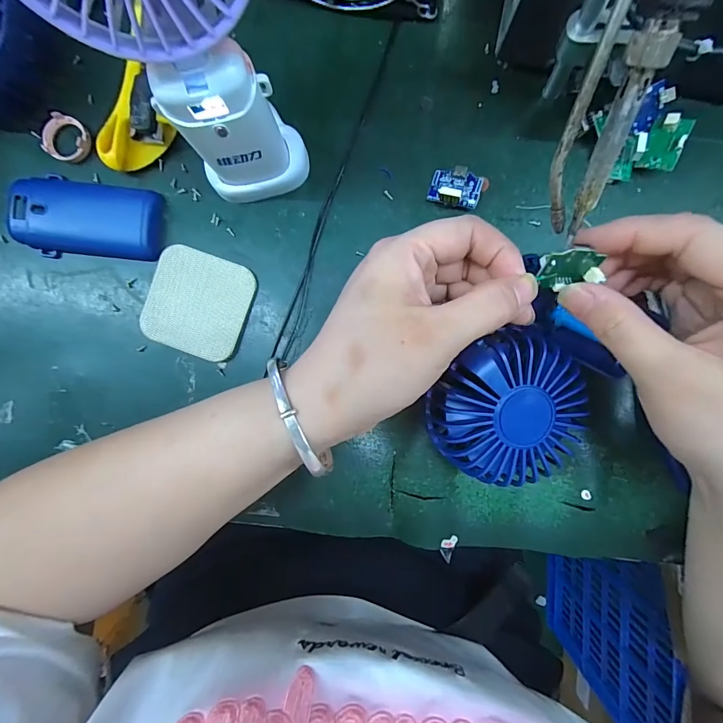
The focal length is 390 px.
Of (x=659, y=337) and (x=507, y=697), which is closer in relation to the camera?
(x=659, y=337)

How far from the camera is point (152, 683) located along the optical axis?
185 millimetres

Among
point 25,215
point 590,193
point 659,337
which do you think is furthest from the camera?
point 25,215

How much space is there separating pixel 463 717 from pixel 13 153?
42.3 cm

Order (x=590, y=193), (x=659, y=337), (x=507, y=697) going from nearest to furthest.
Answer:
(x=590, y=193)
(x=659, y=337)
(x=507, y=697)

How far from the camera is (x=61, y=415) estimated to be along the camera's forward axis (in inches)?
10.20

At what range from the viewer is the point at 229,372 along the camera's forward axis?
0.845 ft

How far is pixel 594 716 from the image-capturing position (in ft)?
2.634

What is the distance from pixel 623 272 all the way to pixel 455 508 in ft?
0.552

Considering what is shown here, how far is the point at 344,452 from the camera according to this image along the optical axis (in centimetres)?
25.1

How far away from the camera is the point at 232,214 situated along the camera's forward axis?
0.255 m

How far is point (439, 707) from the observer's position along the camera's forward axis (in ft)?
0.615

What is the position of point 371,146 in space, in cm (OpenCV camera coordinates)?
(0.7, -13.8, 24.8)

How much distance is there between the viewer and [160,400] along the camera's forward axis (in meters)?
0.255

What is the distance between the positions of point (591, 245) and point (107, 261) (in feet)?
0.929

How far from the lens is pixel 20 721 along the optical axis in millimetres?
158

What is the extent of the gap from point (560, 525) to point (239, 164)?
0.292 meters

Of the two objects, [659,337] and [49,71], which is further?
[49,71]

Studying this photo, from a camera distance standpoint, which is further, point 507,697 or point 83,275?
point 83,275

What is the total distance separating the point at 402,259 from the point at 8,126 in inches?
10.98

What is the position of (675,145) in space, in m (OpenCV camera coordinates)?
(0.183, -0.127, 0.226)

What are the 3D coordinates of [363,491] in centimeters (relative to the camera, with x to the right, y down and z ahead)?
(0.2, 8.4, 25.0)

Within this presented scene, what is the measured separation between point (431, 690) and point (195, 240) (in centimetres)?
28.8
